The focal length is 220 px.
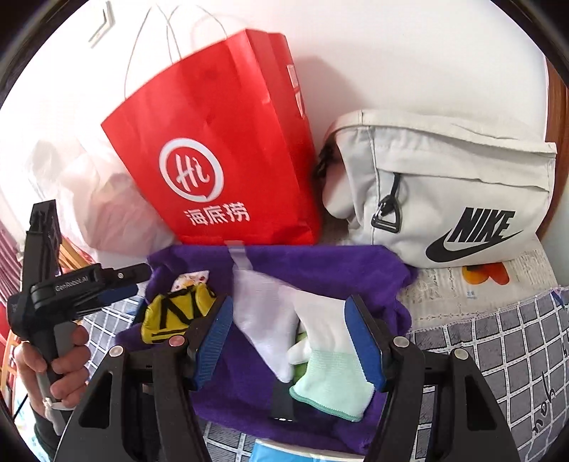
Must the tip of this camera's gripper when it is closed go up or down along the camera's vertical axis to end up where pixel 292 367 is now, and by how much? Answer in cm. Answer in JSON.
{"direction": "down", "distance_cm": 7.3}

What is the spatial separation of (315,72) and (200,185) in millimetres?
205

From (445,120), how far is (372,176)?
10.2cm

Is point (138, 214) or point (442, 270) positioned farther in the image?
point (138, 214)

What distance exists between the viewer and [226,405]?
0.558 feet

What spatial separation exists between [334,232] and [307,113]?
17.4 centimetres

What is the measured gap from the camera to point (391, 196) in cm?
20.0

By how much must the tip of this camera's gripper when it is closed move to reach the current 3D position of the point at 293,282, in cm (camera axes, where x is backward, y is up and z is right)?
(-13.7, -1.3, 0.4)

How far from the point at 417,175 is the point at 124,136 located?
32.7cm

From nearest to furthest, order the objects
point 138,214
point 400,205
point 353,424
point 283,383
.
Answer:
point 353,424
point 283,383
point 400,205
point 138,214

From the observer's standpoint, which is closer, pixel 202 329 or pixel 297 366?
pixel 202 329

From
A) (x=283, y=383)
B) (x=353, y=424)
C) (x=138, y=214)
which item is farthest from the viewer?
(x=138, y=214)

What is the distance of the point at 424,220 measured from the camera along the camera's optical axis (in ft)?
0.623

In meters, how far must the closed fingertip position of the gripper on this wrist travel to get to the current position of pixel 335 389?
0.089

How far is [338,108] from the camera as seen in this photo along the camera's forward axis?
0.824 ft

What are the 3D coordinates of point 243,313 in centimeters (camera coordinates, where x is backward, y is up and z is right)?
(-24.1, -8.2, -5.2)

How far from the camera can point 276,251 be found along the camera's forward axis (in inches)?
10.69

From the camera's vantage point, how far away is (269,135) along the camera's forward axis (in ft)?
0.583

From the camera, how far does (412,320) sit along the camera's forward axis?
0.199m

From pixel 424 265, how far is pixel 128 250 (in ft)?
1.395

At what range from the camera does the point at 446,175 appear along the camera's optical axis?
6.28 inches

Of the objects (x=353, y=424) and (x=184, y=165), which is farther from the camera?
(x=184, y=165)

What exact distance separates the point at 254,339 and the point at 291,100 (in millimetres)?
255

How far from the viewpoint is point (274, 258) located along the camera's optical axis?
0.904 feet

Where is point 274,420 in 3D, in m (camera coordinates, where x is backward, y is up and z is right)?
(-0.150, -0.162, -0.013)

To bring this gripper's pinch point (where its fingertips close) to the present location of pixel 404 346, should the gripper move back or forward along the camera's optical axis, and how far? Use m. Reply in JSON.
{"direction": "back", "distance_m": 0.061}

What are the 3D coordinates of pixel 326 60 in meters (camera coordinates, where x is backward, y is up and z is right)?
(-0.204, 0.230, 0.047)
